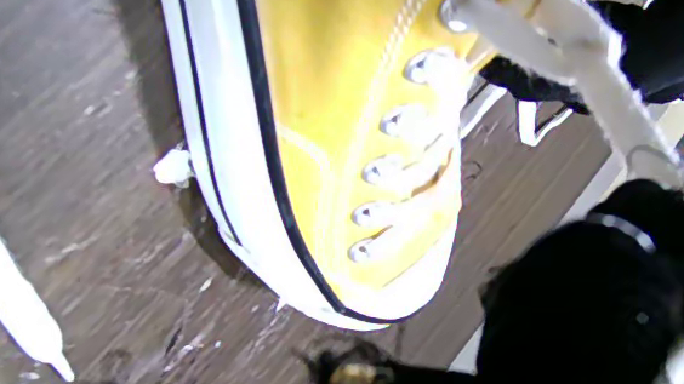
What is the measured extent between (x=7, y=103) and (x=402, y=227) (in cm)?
10.6

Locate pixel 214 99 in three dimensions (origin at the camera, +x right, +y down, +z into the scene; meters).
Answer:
(-0.029, -0.021, 0.168)

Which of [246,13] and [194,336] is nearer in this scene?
[246,13]

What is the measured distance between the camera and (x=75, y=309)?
19.4 centimetres

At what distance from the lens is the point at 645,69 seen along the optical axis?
0.577 ft

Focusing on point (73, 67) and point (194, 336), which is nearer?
point (73, 67)

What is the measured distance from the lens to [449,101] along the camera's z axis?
169 mm

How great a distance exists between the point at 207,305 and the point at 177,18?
0.365ft

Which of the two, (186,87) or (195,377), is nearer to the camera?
(186,87)

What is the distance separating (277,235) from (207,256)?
4.6 centimetres

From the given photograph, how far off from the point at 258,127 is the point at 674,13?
10.9 cm

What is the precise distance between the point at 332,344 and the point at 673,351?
0.275 metres

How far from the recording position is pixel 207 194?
0.207 m

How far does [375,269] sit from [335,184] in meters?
0.050

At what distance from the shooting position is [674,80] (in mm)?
176

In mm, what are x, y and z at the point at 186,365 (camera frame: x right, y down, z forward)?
(-57, 65, 251)

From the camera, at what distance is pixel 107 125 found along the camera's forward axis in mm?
174

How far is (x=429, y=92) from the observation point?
0.527 ft

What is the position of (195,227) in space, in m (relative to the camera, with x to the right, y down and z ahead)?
(-0.044, 0.012, 0.217)

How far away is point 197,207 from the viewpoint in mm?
213

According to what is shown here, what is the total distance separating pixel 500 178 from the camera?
1.374ft
